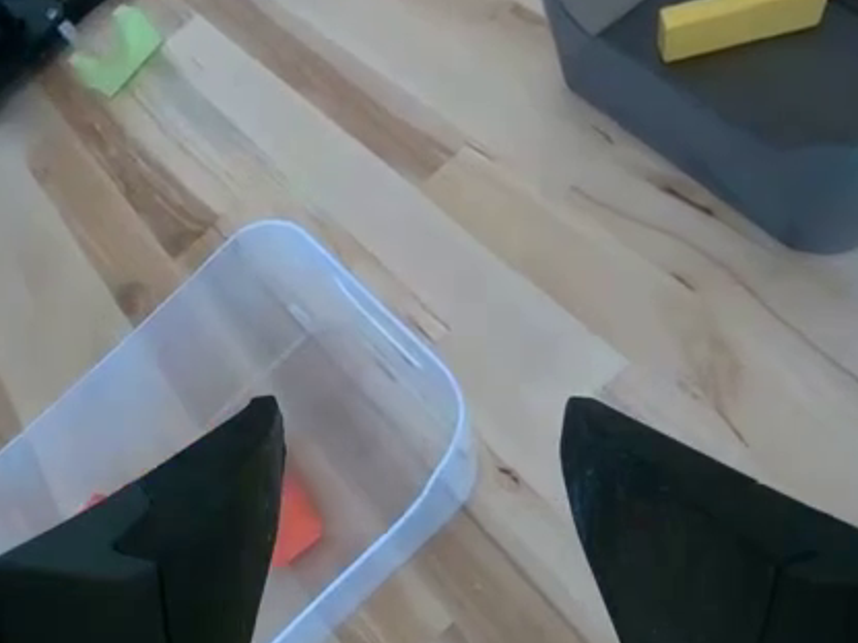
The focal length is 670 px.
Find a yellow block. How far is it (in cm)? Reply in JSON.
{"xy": [770, 9], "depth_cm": 32.0}
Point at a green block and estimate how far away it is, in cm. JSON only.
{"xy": [104, 73], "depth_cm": 52.4}
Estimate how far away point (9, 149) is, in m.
0.524
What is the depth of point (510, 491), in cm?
28.9
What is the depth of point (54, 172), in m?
0.491
